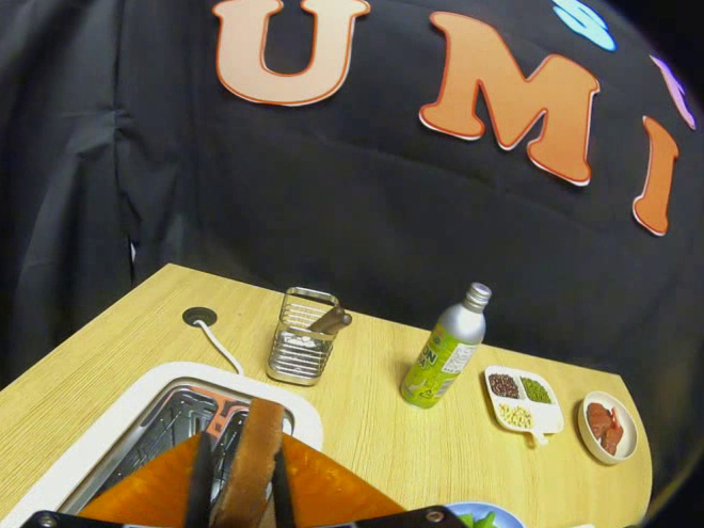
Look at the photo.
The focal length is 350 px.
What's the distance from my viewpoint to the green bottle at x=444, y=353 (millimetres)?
404
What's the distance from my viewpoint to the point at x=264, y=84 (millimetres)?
600
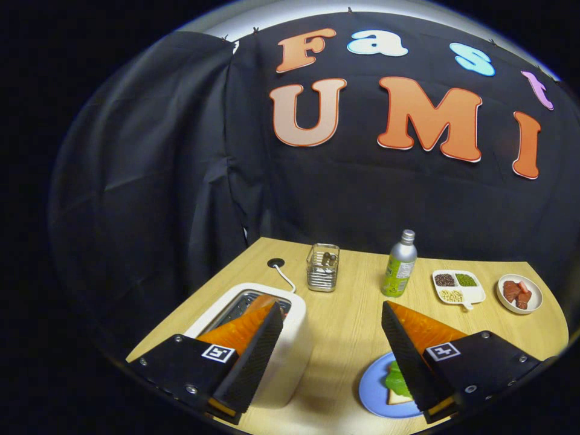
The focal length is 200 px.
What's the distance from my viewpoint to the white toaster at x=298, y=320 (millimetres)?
205
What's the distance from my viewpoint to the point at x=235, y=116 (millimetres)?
758
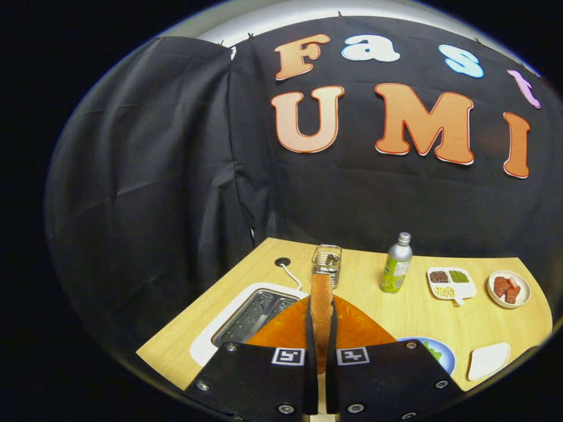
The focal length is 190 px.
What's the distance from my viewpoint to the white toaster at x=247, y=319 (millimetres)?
248
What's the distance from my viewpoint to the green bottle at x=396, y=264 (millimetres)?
368
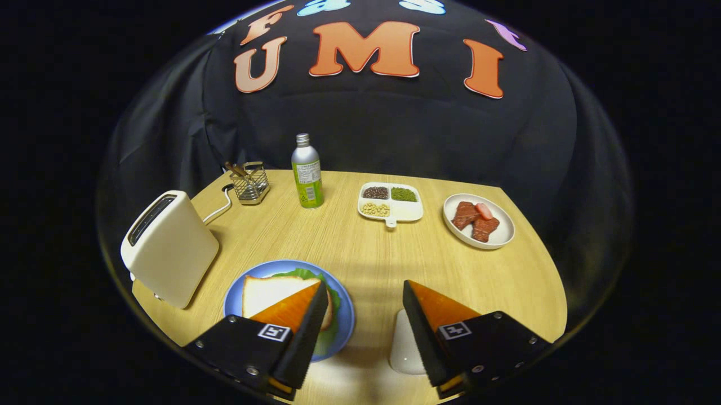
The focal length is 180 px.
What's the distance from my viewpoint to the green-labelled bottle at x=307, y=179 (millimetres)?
396
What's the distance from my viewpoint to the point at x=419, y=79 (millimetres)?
420
